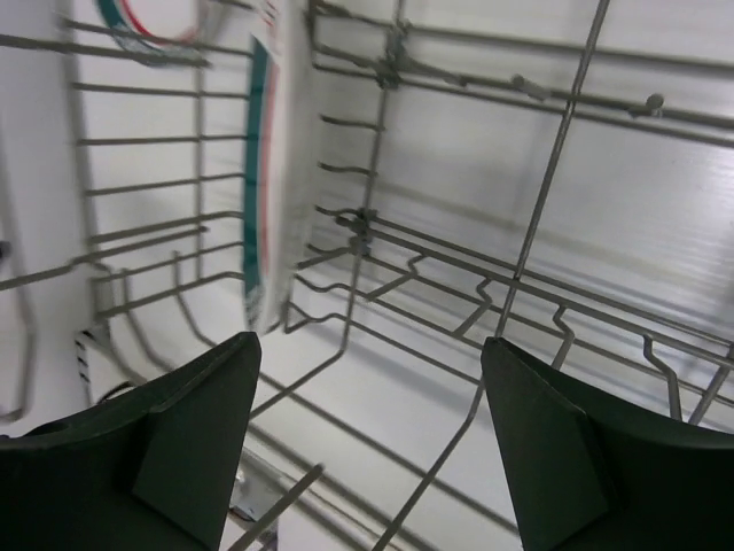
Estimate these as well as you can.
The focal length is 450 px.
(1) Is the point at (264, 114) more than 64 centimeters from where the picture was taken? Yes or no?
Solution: no
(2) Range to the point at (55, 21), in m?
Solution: 0.553
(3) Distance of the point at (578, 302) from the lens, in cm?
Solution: 27.5
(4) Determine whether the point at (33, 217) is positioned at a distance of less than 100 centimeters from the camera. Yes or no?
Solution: yes
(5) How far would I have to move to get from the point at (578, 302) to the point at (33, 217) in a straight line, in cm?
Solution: 68.0
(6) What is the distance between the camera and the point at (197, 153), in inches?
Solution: 16.7
